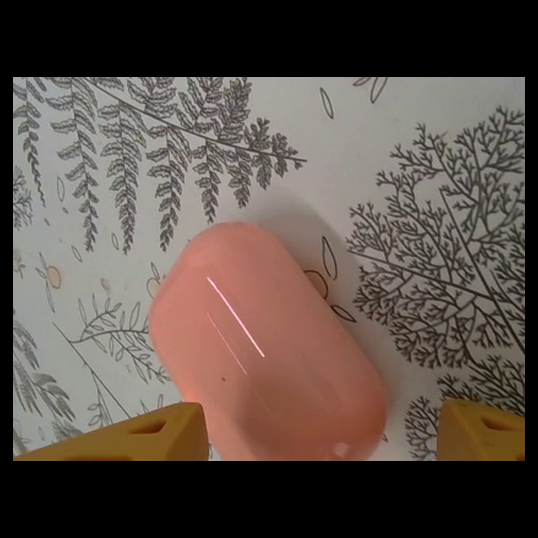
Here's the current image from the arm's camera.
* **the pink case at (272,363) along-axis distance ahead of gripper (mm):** 9
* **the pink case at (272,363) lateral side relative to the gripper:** left
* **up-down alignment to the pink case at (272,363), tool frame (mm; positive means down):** -8
